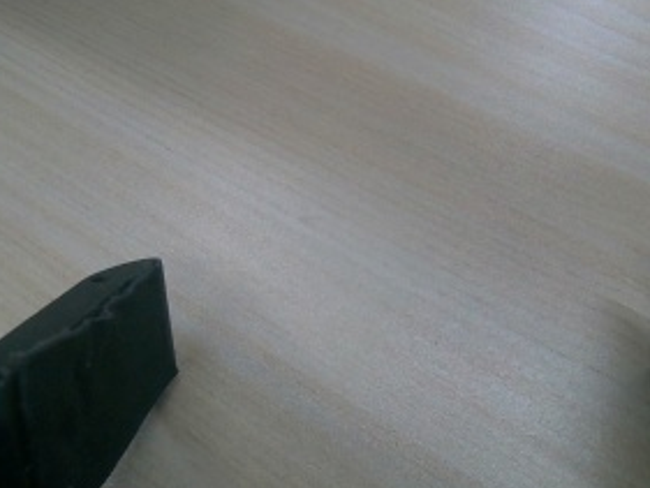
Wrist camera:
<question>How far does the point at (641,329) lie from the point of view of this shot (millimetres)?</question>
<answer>Maybe 102 mm.</answer>
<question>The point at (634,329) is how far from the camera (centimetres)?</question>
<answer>10.2 cm from the camera.</answer>
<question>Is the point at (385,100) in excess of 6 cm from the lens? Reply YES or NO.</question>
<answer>YES</answer>
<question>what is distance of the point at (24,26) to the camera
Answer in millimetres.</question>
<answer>Close to 152 mm.</answer>
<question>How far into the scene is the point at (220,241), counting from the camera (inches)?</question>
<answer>I'd say 4.7 in.</answer>
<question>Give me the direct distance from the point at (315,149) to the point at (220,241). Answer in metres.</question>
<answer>roughly 0.033 m</answer>
